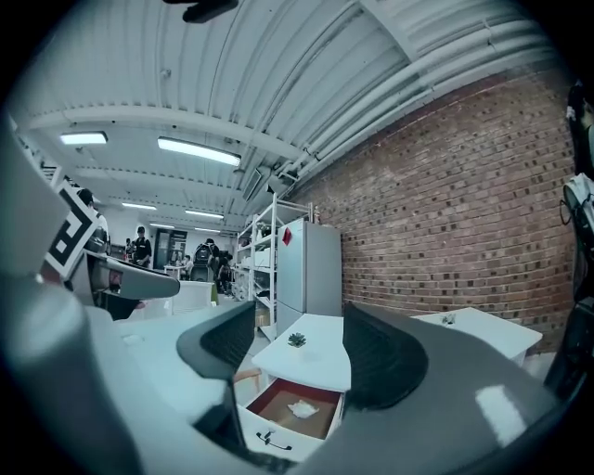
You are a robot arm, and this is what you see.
**What's the spatial distance between the spot at (207, 300) and the spot at (391, 227) (cm)? Answer in a sentence.**
The straight-line distance between the spot at (207, 300) and the spot at (391, 227) is 186.3 cm.

**Tell me which of the spot at (220, 202) and the spot at (207, 300) is more distant from the lens. Answer in a sentence.**
Of the spot at (220, 202) and the spot at (207, 300), the one with the larger depth is the spot at (220, 202).

**Find the distance between the spot at (294, 286) and the camera. Measure in cm. Answer in a sentence.**
The spot at (294, 286) sits 118.8 cm from the camera.

**please estimate depth for the spot at (392, 229)
Measure in cm. Answer in a sentence.**
The distance from the camera to the spot at (392, 229) is 106.8 cm.

**distance camera the spot at (391, 227)
Measure in cm. Answer in a sentence.**
The depth of the spot at (391, 227) is 107.6 cm.

